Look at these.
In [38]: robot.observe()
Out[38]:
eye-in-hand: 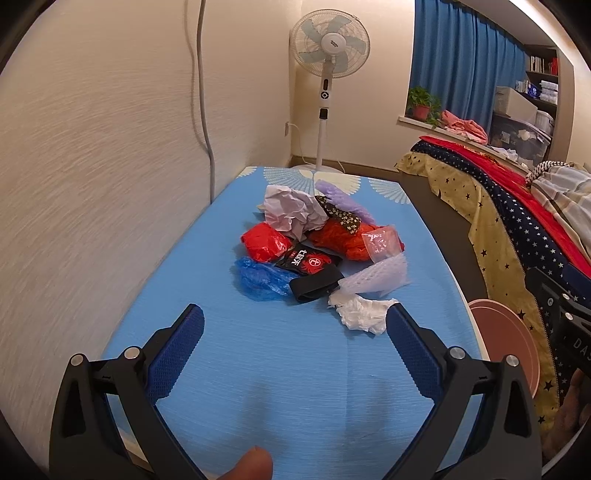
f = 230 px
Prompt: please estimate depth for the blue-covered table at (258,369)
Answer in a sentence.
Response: The depth at the blue-covered table at (258,369) is 204 millimetres.

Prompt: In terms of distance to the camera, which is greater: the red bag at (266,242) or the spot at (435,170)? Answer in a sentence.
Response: Looking at the red bag at (266,242) and the spot at (435,170), the one further back is the spot at (435,170).

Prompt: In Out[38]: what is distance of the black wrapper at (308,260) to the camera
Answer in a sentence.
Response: The z-distance from the camera to the black wrapper at (308,260) is 336 millimetres.

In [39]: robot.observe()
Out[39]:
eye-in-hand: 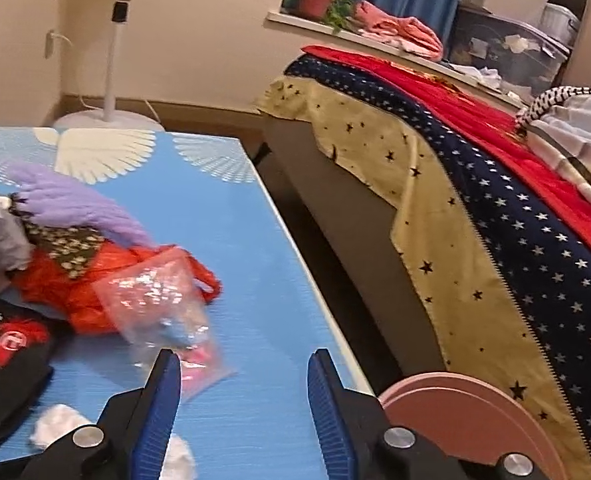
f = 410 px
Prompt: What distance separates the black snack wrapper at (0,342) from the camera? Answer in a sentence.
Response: The distance between the lens and the black snack wrapper at (0,342) is 213 millimetres.

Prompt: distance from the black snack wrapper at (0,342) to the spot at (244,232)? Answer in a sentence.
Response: The 3D distance between the black snack wrapper at (0,342) and the spot at (244,232) comes to 248 millimetres.

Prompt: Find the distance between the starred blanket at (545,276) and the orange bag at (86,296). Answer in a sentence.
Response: Taking depth into account, the starred blanket at (545,276) and the orange bag at (86,296) are 433 millimetres apart.

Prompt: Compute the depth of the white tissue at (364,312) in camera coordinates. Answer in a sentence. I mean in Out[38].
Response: The z-distance from the camera to the white tissue at (364,312) is 251 millimetres.

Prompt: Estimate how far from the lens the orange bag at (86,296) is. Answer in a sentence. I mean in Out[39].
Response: The distance between the lens and the orange bag at (86,296) is 223 millimetres.

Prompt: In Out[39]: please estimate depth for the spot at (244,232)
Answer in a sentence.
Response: The spot at (244,232) has a depth from the camera of 402 millimetres.

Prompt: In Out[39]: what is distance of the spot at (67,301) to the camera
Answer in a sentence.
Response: The photo places the spot at (67,301) at a depth of 227 millimetres.

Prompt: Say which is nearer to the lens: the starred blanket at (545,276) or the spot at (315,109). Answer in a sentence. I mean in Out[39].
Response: Of the starred blanket at (545,276) and the spot at (315,109), nearest the camera position is the starred blanket at (545,276).

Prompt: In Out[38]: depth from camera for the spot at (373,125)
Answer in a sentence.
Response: The spot at (373,125) appears at a camera distance of 1376 millimetres.

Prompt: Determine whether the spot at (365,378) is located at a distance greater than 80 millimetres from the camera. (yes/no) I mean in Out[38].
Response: yes

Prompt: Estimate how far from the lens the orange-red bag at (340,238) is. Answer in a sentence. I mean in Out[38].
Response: By my estimate, the orange-red bag at (340,238) is 327 millimetres from the camera.

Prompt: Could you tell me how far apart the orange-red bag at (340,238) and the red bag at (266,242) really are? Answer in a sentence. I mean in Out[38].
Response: The actual distance between the orange-red bag at (340,238) and the red bag at (266,242) is close to 107 millimetres.

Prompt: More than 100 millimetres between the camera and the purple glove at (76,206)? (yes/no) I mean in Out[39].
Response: yes

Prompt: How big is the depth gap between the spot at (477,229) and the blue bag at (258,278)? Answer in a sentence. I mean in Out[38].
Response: Taking the blue bag at (258,278) as the reference, the spot at (477,229) is farther away by 198 millimetres.

